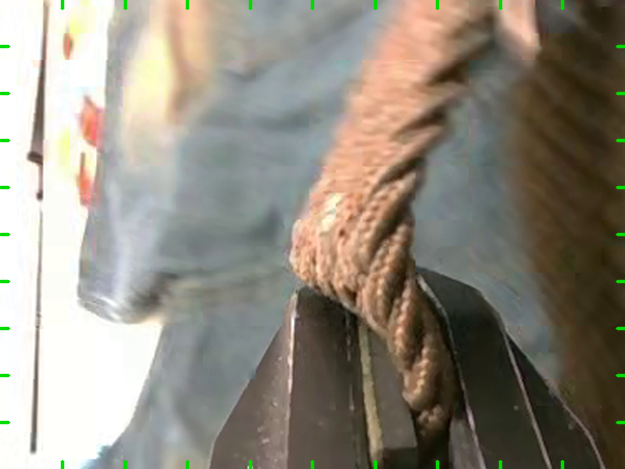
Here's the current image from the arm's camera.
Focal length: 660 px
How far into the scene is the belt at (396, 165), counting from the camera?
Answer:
~6.8 centimetres
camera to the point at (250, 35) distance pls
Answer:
~27.6 centimetres
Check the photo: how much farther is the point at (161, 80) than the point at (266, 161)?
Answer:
~11.2 centimetres
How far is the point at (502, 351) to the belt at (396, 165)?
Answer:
~2.3 centimetres
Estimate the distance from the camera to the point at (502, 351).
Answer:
~6.8 centimetres
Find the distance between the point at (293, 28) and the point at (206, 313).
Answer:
~11.9 centimetres
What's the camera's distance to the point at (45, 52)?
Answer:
~65.0 centimetres
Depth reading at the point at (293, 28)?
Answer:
~25.2 centimetres
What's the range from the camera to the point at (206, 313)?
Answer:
~27.0 centimetres
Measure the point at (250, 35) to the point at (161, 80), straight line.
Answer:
~10.3 centimetres
